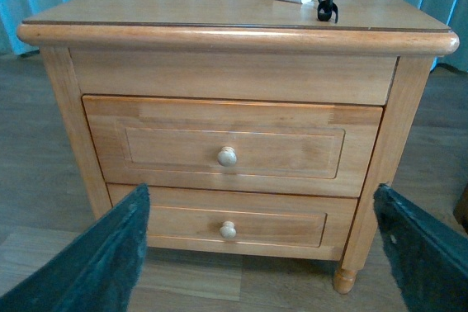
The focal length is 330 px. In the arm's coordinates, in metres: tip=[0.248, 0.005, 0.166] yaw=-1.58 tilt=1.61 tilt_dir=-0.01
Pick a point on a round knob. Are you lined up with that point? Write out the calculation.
Round knob: pixel (226, 157)
Where the gripper would land if it went straight down: below the picture
Error right in the picture ≈ -0.018 m
Error up in the picture ≈ 0.268 m
Picture right, in the arm's axes = (cos(yaw), sin(yaw)) = (cos(-1.58), sin(-1.58)) = (-0.009, -1.000)
Picture up, in the arm's axes = (-sin(yaw), cos(yaw)) = (1.000, -0.009)
Move = error right × picture right + error up × picture up = -0.018 × (-0.009, -1.000) + 0.268 × (1.000, -0.009) = (0.268, 0.016) m
New position = tip + move = (0.248, 0.005) + (0.268, 0.016) = (0.516, 0.021) m
Distance to move = √(0.268² + 0.016²) = 0.268 m
Lined up (within 0.02 m)? 0.268 ≥ 0.02, so no
